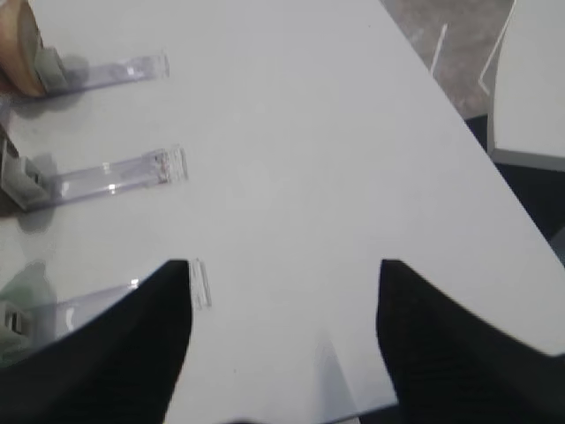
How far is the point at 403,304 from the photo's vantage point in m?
0.100

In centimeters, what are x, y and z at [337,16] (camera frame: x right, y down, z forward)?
(6.4, -22.0, 52.3)

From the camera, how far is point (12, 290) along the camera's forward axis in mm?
337

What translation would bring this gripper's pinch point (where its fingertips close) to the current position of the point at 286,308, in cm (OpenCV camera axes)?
(0.2, 5.7, 19.7)

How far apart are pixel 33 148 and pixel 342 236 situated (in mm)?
308

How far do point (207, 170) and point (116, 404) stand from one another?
13.09 inches

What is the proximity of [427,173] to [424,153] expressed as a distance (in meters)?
0.023

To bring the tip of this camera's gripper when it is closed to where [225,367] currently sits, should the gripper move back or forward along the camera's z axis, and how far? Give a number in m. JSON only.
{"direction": "forward", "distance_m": 0.176}

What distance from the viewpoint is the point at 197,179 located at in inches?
15.36

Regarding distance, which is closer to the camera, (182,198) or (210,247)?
(210,247)

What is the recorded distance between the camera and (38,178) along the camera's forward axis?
0.370 meters

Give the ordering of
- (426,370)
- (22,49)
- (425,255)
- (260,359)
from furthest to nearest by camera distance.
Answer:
(22,49)
(425,255)
(260,359)
(426,370)

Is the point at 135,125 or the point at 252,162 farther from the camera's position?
the point at 135,125

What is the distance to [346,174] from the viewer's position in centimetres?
38.7

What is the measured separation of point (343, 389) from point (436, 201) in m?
0.172

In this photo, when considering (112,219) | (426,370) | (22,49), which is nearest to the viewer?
(426,370)

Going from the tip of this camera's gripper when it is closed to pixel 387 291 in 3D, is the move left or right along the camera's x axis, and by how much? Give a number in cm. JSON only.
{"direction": "right", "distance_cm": 2.7}

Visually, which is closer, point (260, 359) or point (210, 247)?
point (260, 359)

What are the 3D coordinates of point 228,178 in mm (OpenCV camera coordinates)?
(-51, -18, 390)

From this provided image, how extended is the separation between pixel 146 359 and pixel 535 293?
317 millimetres

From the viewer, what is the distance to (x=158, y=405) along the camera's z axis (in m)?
0.096

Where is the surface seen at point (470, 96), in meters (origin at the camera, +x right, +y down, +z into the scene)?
(0.599, -0.327, 1.398)

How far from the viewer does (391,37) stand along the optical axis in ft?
1.622

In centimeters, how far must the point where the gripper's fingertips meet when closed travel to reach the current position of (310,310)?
20.5

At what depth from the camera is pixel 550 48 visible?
0.562 meters

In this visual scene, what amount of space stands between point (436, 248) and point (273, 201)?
13.9 centimetres

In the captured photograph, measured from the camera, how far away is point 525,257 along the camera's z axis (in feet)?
1.101
